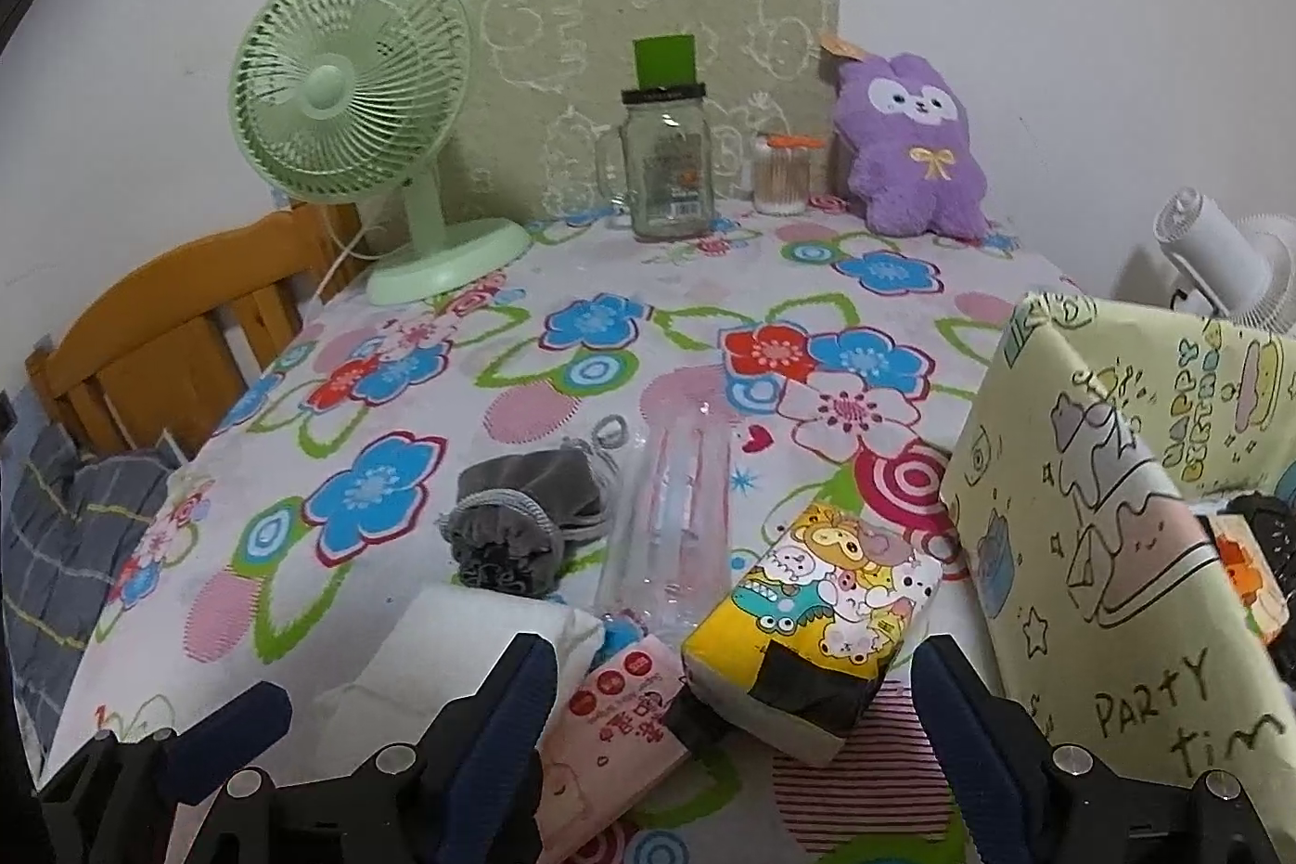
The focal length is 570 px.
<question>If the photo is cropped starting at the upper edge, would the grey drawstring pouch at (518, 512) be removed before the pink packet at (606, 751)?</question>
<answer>yes</answer>
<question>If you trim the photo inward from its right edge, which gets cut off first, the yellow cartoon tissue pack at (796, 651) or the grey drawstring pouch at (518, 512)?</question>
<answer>the yellow cartoon tissue pack</answer>
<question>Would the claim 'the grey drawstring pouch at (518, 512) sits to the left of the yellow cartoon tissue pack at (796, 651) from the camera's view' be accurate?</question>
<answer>yes</answer>
